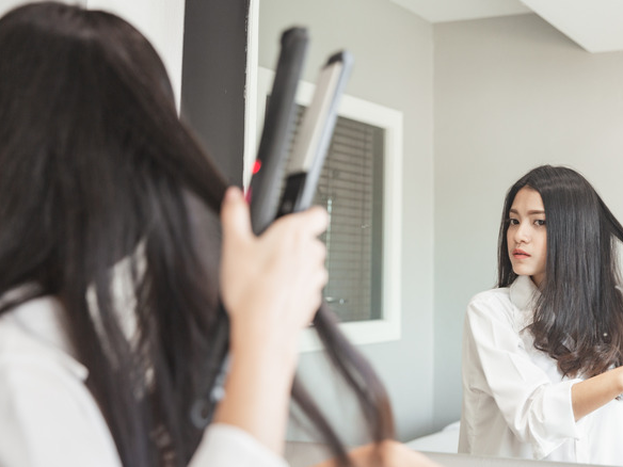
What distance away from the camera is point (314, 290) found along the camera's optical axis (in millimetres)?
550

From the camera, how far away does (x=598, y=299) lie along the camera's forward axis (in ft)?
4.39

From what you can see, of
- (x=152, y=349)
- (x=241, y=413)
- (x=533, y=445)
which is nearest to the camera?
(x=241, y=413)

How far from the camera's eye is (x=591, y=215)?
1.37 m

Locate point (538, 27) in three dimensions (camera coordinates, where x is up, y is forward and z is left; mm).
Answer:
(385, 1478, -422)

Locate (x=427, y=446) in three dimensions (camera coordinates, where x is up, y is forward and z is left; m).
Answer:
(-0.41, 1.52, -0.22)

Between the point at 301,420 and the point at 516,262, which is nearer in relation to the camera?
the point at 301,420

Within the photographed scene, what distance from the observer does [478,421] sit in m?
1.45

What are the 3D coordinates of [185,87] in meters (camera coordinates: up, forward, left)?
(0.33, 1.80, 0.28)

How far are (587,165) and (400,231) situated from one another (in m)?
0.40

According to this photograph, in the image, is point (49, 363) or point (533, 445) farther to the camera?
point (533, 445)

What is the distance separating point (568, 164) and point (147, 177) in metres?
0.97

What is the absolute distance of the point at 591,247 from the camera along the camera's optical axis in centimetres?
136

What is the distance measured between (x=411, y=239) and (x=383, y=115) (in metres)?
0.26

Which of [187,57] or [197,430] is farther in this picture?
[187,57]

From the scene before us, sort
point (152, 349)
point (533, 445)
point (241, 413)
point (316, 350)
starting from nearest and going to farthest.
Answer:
point (241, 413), point (152, 349), point (533, 445), point (316, 350)

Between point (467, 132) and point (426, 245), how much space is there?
23 cm

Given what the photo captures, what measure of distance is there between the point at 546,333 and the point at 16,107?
1.00 m

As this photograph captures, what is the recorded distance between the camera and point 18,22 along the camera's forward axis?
25.8 inches

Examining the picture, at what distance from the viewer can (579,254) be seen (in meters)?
1.35

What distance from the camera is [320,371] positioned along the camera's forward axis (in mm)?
1659

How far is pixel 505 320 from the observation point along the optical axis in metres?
1.41

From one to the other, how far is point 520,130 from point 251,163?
0.62 metres
